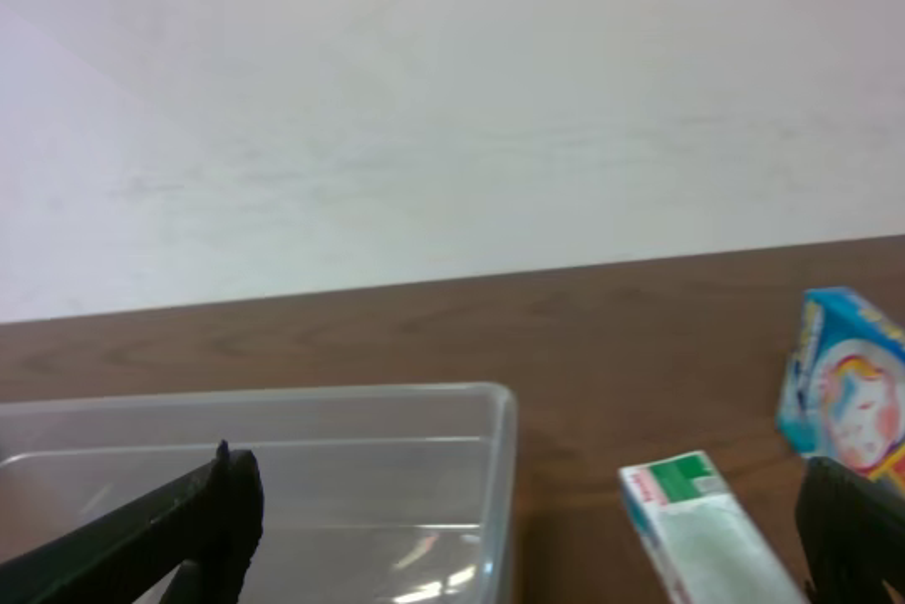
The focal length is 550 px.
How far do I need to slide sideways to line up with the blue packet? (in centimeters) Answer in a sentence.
It's 17.7 cm right.

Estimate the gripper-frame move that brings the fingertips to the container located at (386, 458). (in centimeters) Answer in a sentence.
Using the gripper's own axes, the move from the fingertips to the container located at (386, 458) is 8.0 cm left, 13.5 cm down and 16.6 cm forward.

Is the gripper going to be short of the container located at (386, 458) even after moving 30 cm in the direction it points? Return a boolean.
False

